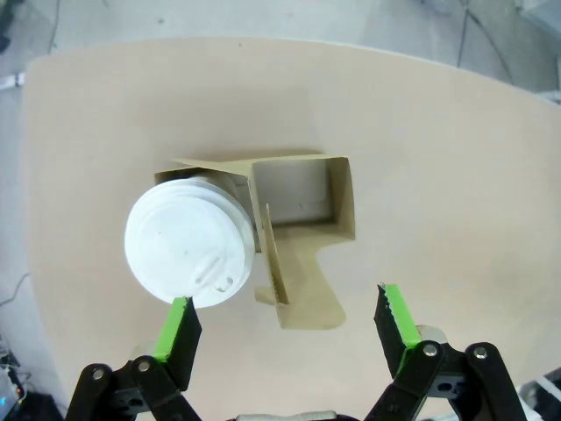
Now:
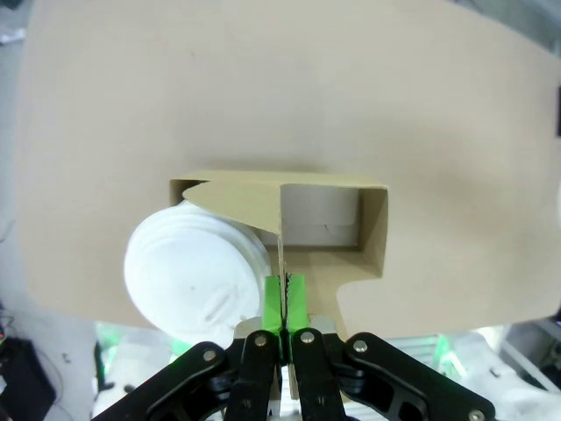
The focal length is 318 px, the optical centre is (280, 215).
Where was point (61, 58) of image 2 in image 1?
[76, 179]
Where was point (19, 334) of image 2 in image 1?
[38, 389]
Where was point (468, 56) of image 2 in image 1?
[523, 149]
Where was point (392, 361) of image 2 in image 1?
on the gripper
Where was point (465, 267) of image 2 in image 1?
[506, 347]
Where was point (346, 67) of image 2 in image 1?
[415, 186]
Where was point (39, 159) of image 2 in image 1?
[71, 295]
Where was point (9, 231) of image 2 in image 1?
[19, 292]
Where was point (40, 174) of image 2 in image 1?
[76, 311]
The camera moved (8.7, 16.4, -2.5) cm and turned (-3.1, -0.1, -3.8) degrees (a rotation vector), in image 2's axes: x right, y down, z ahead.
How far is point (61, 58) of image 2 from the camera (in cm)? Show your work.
In image 1: (76, 179)
Lens distortion: too large to triangulate
Depth by eye ≈ 37.0 cm
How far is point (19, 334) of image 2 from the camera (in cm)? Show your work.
In image 1: (38, 389)
Lens distortion: too large to triangulate
Depth by eye ≈ 149.4 cm
